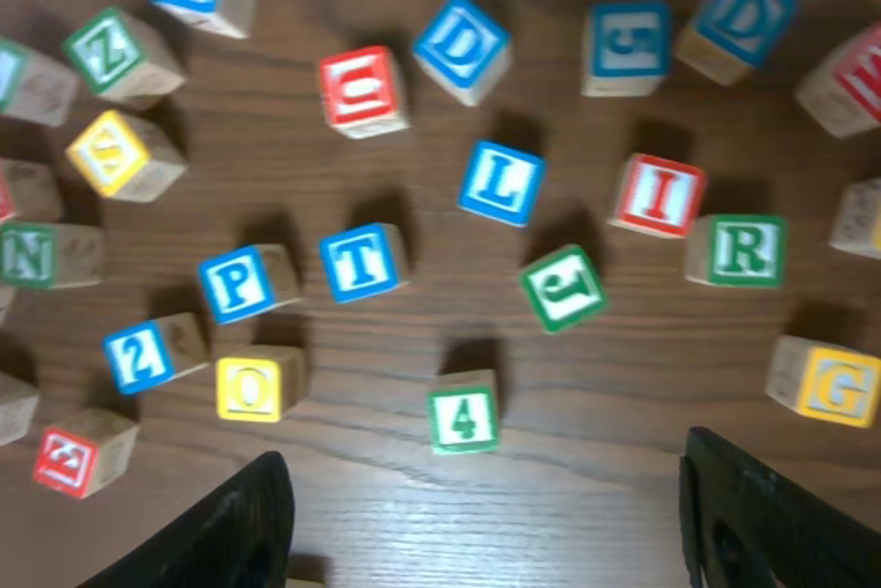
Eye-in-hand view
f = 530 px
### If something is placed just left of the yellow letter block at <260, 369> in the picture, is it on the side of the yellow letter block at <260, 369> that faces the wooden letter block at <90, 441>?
yes

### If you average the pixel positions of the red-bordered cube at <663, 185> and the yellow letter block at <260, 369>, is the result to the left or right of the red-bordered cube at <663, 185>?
left

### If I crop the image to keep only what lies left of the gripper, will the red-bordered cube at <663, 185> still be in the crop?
no

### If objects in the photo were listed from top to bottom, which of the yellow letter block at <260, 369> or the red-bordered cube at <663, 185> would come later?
the yellow letter block

